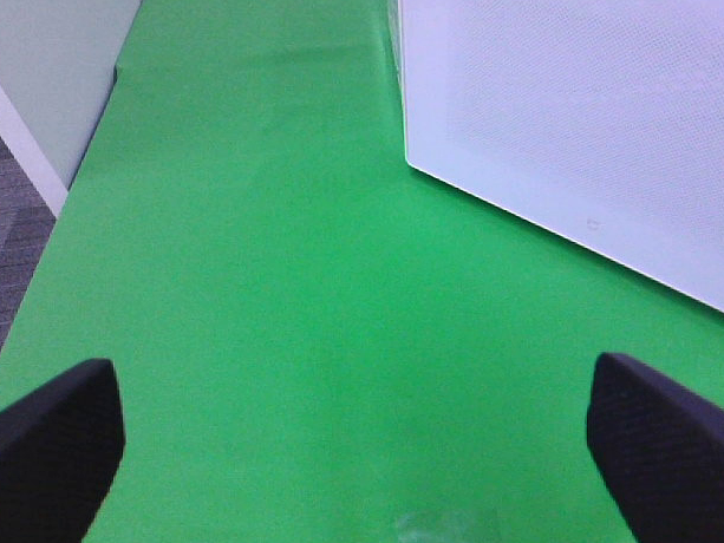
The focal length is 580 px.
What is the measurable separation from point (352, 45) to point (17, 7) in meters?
0.32

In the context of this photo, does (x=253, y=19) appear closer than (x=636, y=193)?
No

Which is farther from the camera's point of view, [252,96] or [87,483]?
[252,96]

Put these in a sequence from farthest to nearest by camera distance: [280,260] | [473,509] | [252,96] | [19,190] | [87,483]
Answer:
1. [19,190]
2. [252,96]
3. [280,260]
4. [473,509]
5. [87,483]

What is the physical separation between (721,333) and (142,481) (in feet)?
1.20

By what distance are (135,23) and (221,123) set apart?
26.0 centimetres

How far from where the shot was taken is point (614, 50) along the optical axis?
10.99 inches

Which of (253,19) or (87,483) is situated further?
(253,19)

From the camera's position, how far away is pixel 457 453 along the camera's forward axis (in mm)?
344

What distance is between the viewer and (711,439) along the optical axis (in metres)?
0.09

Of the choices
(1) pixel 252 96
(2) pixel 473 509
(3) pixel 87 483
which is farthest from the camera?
(1) pixel 252 96

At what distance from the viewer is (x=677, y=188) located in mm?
304

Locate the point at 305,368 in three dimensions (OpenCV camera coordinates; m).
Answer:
(-0.037, 0.064, 0.387)

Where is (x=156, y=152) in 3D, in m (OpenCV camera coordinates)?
(-0.193, -0.112, 0.544)

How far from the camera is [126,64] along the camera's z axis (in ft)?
2.13

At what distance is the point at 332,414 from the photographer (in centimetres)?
36.6

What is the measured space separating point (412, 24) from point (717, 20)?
0.18 meters

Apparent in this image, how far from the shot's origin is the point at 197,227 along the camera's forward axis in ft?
1.57

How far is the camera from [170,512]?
1.113ft

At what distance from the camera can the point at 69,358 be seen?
0.41 m

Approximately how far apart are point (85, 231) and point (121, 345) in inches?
5.04

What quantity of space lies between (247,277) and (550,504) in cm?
25.2

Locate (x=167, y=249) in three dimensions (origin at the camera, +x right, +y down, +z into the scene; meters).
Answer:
(-0.156, -0.018, 0.466)
